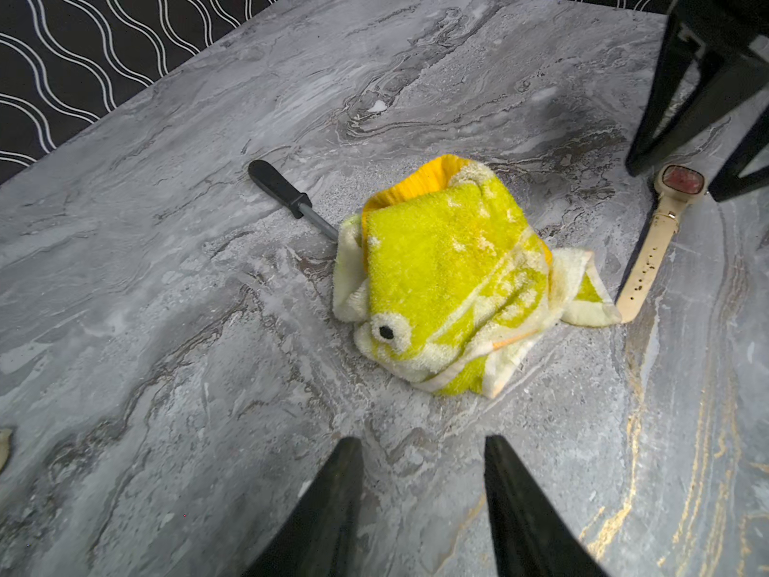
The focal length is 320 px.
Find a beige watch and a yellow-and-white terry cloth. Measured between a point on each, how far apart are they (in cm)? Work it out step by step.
Beige watch: at (680, 183), depth ≈ 25.5 cm
Yellow-and-white terry cloth: at (452, 287), depth ≈ 17.0 cm
Difference in the image plane ≈ 20.2 cm
Depth difference = 25.5 - 17.0 = 8.5 cm
Straight-line distance = sqrt(difference in the image plane^2 + depth difference^2) = sqrt(20.2^2 + 8.5^2) = 21.9 cm
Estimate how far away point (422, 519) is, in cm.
17.2
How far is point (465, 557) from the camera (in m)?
0.163
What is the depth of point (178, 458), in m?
0.197
